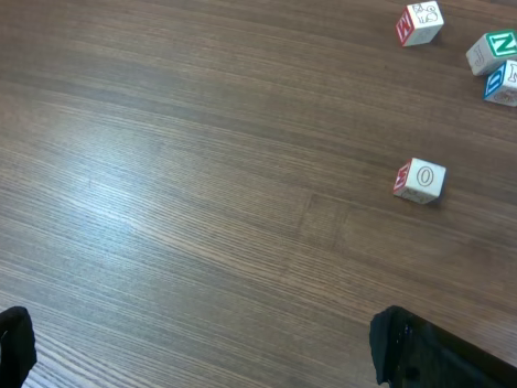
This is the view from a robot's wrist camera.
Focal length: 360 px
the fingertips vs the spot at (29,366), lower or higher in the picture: higher
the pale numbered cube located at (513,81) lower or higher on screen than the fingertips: higher
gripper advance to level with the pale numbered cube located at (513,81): 30 centimeters
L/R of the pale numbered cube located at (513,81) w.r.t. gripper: right
